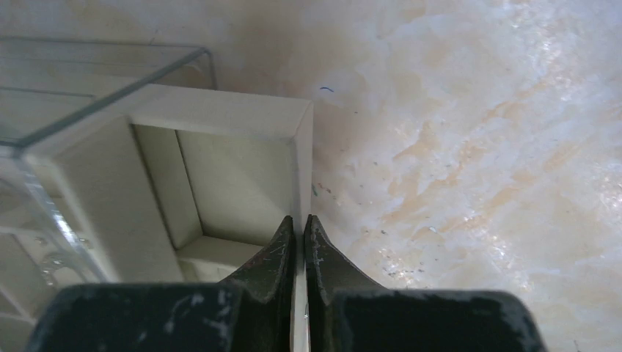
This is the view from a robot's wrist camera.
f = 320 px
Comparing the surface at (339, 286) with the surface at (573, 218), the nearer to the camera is the surface at (339, 286).
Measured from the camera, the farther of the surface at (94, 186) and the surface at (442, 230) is the surface at (442, 230).
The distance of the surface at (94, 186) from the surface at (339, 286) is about 0.091 m.
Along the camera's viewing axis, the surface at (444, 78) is 0.145 m out.
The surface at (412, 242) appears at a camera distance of 0.206 m.
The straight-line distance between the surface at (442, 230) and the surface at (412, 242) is 0.021 m.
